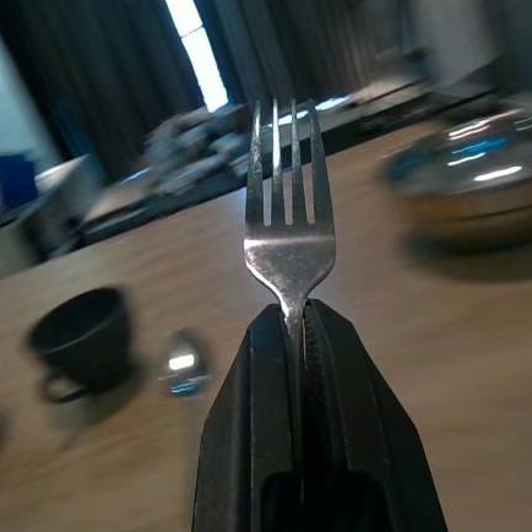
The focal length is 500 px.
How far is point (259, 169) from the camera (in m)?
0.142
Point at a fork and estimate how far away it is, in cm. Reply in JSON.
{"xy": [289, 254], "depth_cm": 12.0}
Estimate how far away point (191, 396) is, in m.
0.347
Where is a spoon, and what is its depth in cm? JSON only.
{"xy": [185, 375], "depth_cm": 35.2}
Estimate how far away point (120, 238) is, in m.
0.832
